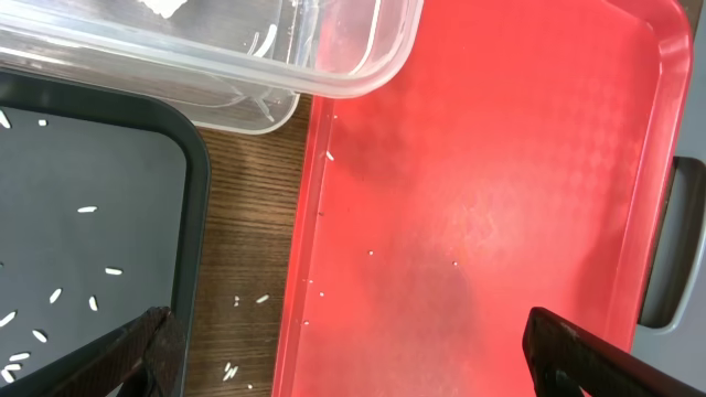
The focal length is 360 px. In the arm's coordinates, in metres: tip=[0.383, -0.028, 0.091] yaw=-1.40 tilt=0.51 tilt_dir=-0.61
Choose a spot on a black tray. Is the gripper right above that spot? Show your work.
Black tray: at (100, 210)
Where the gripper would land: (280, 244)
Offset right in the image ≈ -0.079 m
Offset up in the image ≈ 0.022 m
Image right, in the arm's axes = (cos(yaw), sin(yaw)) = (cos(-1.40), sin(-1.40)) = (0.170, -0.985)
Image up, in the arm's axes = (-sin(yaw), cos(yaw)) = (0.985, 0.170)
Move = offset right × image right + offset up × image up = -0.079 × (0.170, -0.985) + 0.022 × (0.985, 0.170) = (0.008, 0.082) m
Goal = tip + move = (0.383, -0.028) + (0.008, 0.082) = (0.391, 0.054) m
Distance to move = √(0.008² + 0.082²) = 0.082 m
Lined up (within 0.02 m)? 0.082 ≥ 0.02, so no
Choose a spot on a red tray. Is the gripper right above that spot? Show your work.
Red tray: at (485, 188)
Where the gripper would land: (280, 244)
Offset right in the image ≈ 0.134 m
Offset up in the image ≈ 0.028 m
Image right, in the arm's axes = (cos(yaw), sin(yaw)) = (cos(-1.40), sin(-1.40)) = (0.170, -0.985)
Image up, in the arm's axes = (-sin(yaw), cos(yaw)) = (0.985, 0.170)
Move = offset right × image right + offset up × image up = 0.134 × (0.170, -0.985) + 0.028 × (0.985, 0.170) = (0.050, -0.127) m
Goal = tip + move = (0.383, -0.028) + (0.050, -0.127) = (0.433, -0.155) m
Distance to move = √(0.050² + (-0.127)²) = 0.136 m
Lined up (within 0.02 m)? 0.136 ≥ 0.02, so no
